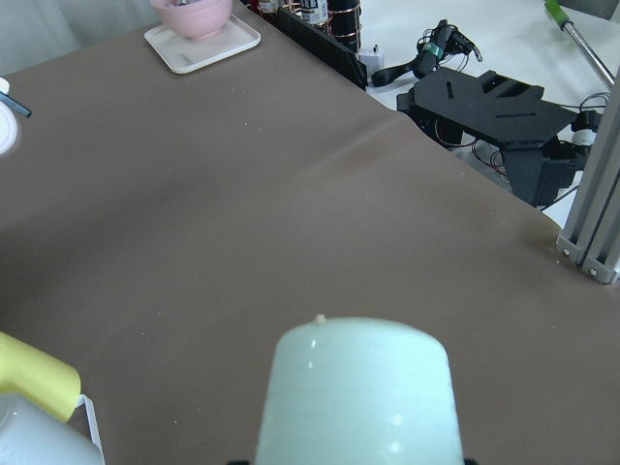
Estimate depth: the spot at pixel column 241, row 209. I need it in cm. Reply in plain English.
Answer: About 64.4 centimeters.
Compare the depth of the spot at pixel column 62, row 436 and the pale green cup at column 358, row 397. Which is farther? Reply in plain English.
Answer: The spot at pixel column 62, row 436 is more distant.
Is it the spot at pixel column 246, row 315 or the spot at pixel column 565, row 29 that's closer to the camera? Reply in plain English.
Answer: Should be the spot at pixel column 246, row 315.
Is it the spot at pixel column 282, row 399 or the spot at pixel column 294, row 114 that's farther from the camera? Reply in plain English.
Answer: The spot at pixel column 294, row 114, by depth.
How far from the pale green cup at column 358, row 397 is the spot at pixel column 246, row 315 in cm? Reply in plain English.
Answer: Estimated: 41.0 centimeters.
Quick one: depth of the spot at pixel column 147, row 315 in cm? Reply in plain English.
Answer: About 54.0 centimeters from the camera.
Could you tell me how far apart the spot at pixel column 241, row 209 and the spot at pixel column 294, row 114 really are in cm? Reply in plain English.
Answer: Looks like 24.2 centimeters.
